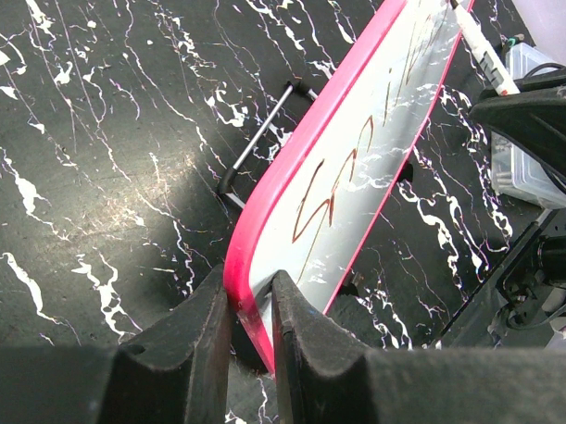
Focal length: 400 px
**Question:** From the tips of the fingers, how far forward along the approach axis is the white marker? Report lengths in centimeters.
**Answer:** 15.4 cm.

